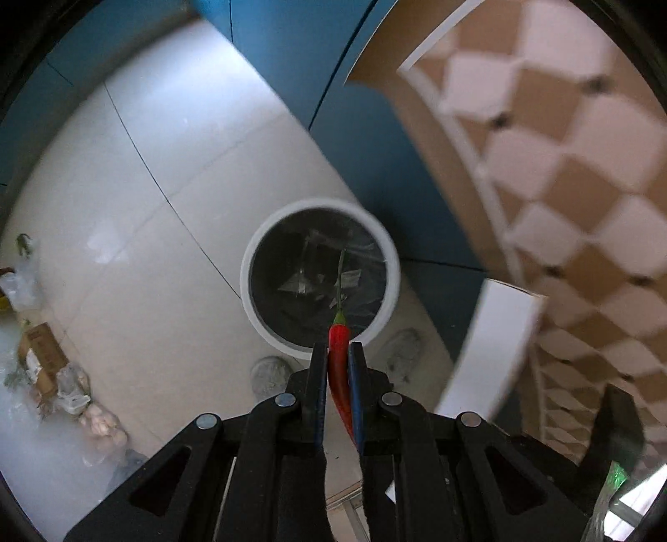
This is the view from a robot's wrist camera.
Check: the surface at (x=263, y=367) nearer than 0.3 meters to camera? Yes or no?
No.
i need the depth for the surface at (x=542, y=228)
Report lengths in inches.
About 5.5 inches.
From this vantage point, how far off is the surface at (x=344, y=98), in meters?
About 0.288 meters.
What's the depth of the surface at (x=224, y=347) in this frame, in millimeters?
About 594 millimeters.
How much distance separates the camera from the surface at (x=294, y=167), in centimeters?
About 55.7 centimeters.
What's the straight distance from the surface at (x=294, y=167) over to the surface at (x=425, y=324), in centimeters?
About 56.6 centimeters.
